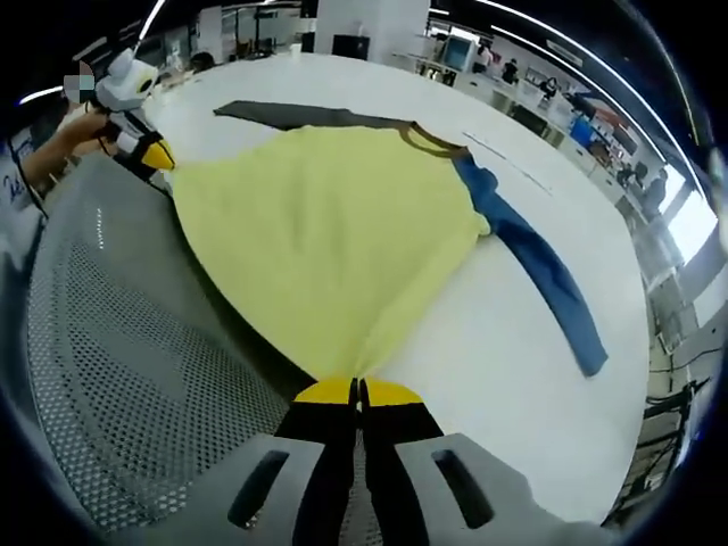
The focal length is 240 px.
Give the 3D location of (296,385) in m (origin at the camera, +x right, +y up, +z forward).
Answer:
(-0.049, -0.086, 0.168)

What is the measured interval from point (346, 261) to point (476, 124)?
63.3 centimetres

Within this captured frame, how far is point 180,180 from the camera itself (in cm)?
26.8

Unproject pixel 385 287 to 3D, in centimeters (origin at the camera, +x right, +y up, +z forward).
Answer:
(2.3, -1.2, 21.9)

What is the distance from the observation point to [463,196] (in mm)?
310

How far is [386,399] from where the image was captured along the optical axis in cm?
8.9

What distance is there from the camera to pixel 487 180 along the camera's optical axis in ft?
1.097

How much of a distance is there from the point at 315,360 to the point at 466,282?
17.1 centimetres

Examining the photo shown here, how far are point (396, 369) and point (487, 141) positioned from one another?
58.4 centimetres

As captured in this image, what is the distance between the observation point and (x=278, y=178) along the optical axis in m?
0.286

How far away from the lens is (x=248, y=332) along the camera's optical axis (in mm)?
190

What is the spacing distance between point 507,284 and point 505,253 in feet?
0.167

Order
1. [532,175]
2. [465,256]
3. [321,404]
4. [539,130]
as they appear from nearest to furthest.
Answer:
[321,404]
[465,256]
[532,175]
[539,130]

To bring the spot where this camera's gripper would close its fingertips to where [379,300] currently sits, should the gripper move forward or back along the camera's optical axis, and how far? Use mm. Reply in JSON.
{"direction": "forward", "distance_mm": 84}

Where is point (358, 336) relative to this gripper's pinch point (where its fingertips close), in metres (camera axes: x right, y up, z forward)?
(-0.012, 0.005, 0.065)

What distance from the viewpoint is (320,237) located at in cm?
24.2

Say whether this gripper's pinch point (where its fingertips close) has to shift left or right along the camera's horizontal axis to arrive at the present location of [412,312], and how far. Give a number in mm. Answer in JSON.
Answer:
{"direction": "right", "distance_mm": 36}

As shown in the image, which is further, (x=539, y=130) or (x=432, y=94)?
(x=539, y=130)

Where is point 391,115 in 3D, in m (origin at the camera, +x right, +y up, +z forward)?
(0.074, 0.363, 0.460)

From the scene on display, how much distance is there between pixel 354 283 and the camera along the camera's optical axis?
21.8 centimetres

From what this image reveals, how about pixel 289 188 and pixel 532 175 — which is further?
pixel 532 175

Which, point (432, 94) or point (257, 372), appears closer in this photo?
point (257, 372)

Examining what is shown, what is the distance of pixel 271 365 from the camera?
0.568 ft

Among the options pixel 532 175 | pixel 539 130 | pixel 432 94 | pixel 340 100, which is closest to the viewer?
pixel 532 175

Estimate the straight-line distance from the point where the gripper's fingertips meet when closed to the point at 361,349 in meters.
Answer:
0.060

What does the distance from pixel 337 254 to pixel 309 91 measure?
0.573 metres

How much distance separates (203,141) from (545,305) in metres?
0.624
